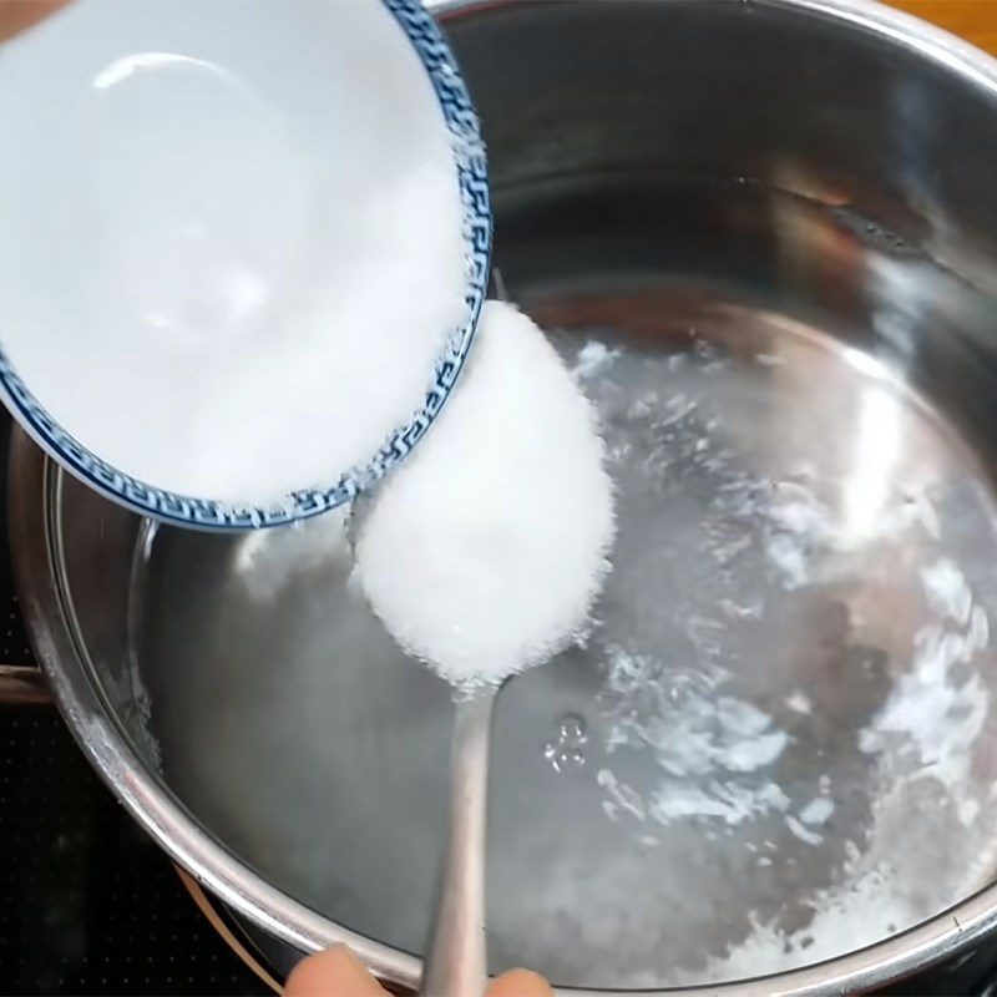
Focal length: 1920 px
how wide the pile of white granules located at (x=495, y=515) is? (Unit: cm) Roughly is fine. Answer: 4 cm.
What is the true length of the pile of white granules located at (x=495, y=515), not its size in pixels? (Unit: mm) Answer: 60 mm.
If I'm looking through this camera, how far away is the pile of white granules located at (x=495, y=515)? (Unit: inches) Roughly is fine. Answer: 12 in.
